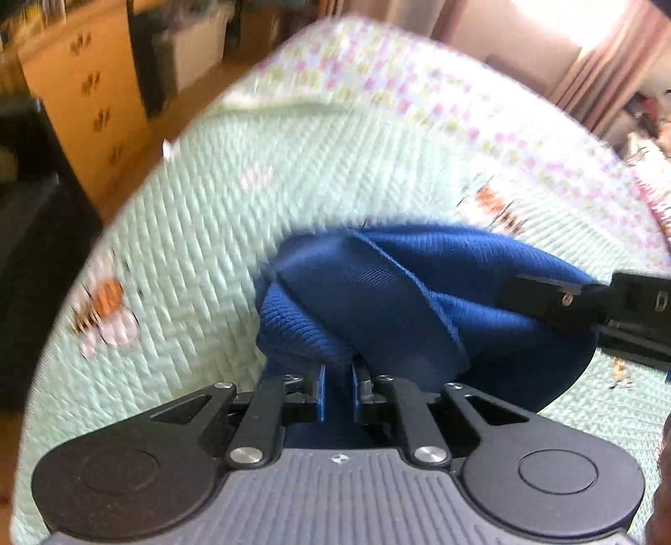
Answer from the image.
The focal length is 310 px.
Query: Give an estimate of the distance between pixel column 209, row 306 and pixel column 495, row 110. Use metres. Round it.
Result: ~0.92 m
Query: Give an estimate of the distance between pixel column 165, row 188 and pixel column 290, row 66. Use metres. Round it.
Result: ~0.46 m
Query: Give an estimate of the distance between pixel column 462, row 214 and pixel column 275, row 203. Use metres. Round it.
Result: ~0.31 m
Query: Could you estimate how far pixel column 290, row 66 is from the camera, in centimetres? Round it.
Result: ~60 cm
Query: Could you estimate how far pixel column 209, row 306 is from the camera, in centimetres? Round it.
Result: ~34 cm
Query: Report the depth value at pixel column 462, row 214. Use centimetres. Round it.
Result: ~49 cm
